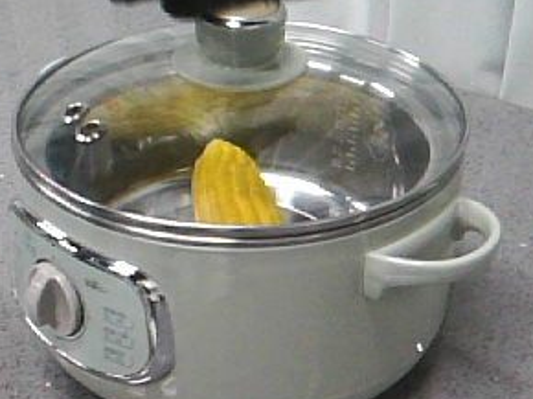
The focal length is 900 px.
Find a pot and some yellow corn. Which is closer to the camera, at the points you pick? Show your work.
Pot: at (212, 326), depth ~ 41.3 cm
Yellow corn: at (232, 195), depth ~ 50.0 cm
Depths: 41.3 < 50.0
Closer: pot
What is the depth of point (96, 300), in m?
0.423
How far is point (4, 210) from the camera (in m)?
0.667
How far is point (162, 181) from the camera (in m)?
0.559
